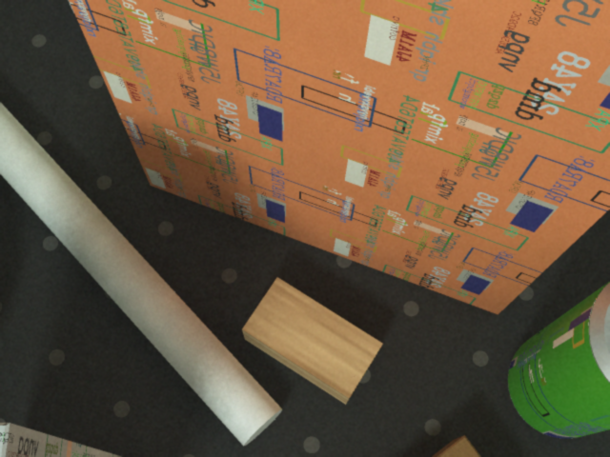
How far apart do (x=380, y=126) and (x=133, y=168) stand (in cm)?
21.1

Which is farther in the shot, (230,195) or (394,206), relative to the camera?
(230,195)

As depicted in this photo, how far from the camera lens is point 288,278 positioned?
0.454m

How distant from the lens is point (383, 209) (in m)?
0.371

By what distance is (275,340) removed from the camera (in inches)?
16.48

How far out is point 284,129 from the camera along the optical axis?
1.087ft

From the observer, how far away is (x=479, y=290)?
1.391ft

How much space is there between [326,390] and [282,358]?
0.095 feet

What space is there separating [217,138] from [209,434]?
0.153m

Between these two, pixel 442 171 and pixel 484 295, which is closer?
pixel 442 171

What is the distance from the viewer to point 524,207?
0.315 m

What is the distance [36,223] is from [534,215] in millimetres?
267

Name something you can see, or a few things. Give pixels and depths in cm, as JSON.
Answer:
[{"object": "block", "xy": [311, 340], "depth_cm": 41.9}]

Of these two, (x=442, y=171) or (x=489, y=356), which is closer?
(x=442, y=171)

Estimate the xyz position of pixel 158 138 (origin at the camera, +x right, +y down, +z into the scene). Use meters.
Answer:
(-0.066, -0.040, 0.394)

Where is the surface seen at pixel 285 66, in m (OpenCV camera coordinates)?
(-0.006, -0.052, 0.283)

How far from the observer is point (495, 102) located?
0.836 feet

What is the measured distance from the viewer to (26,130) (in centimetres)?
46.2
